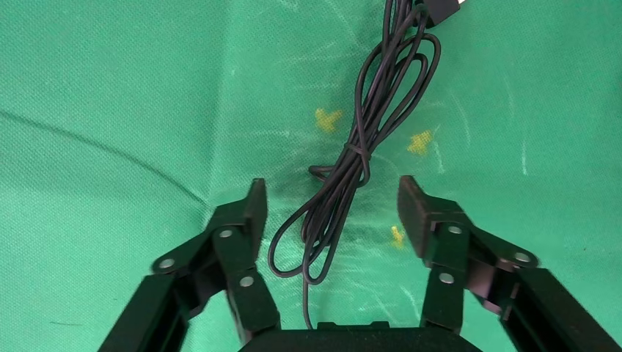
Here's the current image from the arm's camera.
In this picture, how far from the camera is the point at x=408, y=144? That's 0.18 m.
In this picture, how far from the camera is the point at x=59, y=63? That's 0.15 m.
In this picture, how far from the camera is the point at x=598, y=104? That's 0.19 m.
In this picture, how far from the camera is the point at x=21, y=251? That's 0.17 m.
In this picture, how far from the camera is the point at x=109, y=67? That's 0.15 m.
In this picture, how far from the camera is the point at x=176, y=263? That's 0.10 m.
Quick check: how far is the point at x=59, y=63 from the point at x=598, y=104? Somewhere around 0.30 m.
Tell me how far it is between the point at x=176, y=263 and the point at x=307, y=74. 0.11 m or so.
